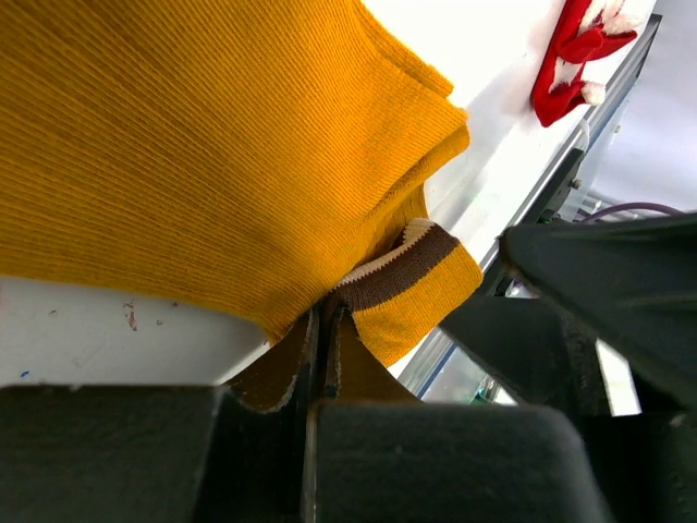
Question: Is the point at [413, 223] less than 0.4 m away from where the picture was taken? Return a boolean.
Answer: True

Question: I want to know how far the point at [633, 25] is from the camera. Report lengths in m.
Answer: 0.242

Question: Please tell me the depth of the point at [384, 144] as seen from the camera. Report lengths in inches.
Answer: 5.1

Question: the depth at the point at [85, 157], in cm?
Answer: 7.0

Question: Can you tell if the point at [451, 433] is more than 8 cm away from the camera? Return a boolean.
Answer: False

